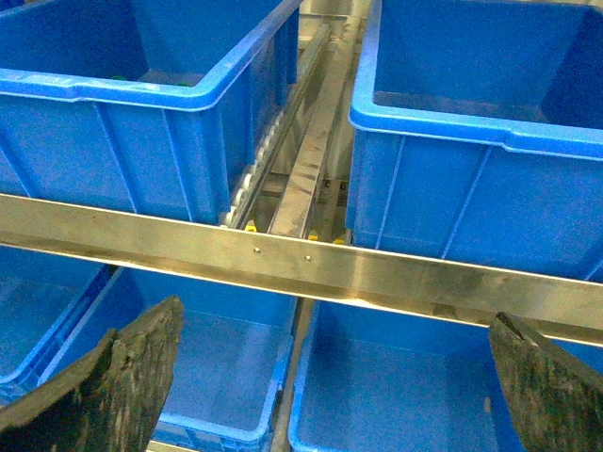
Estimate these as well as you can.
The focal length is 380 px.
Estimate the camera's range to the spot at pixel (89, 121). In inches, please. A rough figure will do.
Looking through the camera, the spot at pixel (89, 121) is about 14 in away.
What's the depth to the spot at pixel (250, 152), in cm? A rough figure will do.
The camera sees the spot at pixel (250, 152) at a depth of 48 cm.
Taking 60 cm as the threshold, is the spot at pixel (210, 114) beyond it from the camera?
No
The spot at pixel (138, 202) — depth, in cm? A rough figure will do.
The estimated depth of the spot at pixel (138, 202) from the camera is 41 cm.
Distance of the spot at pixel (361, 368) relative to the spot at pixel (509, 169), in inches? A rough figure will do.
The distance separating the spot at pixel (509, 169) and the spot at pixel (361, 368) is roughly 26 in.
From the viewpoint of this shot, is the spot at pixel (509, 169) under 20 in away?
Yes
